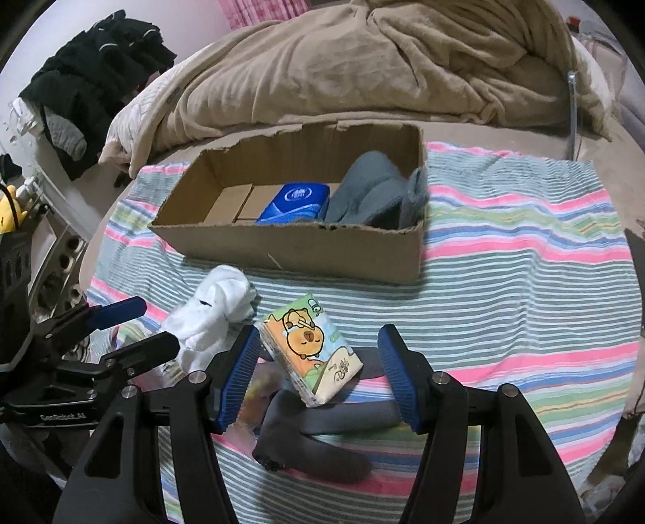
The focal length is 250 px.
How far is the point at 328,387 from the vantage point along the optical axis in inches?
5.28

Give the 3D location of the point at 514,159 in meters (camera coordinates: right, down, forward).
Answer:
(0.241, -0.129, 0.214)

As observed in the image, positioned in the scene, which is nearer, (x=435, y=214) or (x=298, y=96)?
(x=435, y=214)

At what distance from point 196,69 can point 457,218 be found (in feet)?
2.266

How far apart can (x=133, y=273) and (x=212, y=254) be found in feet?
0.687

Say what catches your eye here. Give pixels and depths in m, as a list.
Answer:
- rumpled beige blanket [383,65]: 0.305 m
- dark grey sock [323,427]: 0.127 m
- blue pack [294,202]: 0.221 m
- grey-blue cloth roll [375,194]: 0.164 m
- cardboard box [290,250]: 0.174 m
- cartoon-printed tissue pack [313,351]: 0.142 m

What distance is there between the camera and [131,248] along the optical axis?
333mm

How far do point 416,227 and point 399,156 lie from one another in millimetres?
116

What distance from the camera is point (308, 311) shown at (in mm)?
155

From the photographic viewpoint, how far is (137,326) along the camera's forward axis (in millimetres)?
219

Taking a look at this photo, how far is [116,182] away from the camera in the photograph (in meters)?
1.291

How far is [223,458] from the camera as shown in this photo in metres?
0.130

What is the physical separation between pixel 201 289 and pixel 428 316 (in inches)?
6.88

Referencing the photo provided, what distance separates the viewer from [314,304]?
0.525 feet

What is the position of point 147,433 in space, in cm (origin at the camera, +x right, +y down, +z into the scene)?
(-5.5, 5.4, 5.1)

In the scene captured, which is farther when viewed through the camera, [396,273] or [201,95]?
[201,95]

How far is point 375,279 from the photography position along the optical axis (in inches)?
7.02
